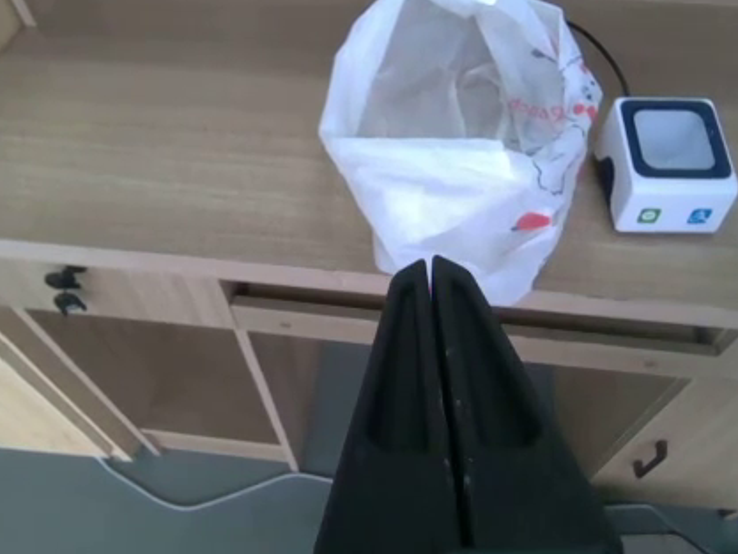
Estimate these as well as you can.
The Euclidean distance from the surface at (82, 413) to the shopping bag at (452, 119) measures 0.678 meters.
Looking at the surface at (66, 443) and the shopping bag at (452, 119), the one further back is the surface at (66, 443).
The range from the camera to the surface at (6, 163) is 0.531 meters.
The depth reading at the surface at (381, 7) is 0.531 meters.
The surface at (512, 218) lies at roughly 0.427 meters from the camera.
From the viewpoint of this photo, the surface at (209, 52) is 0.639 meters away.
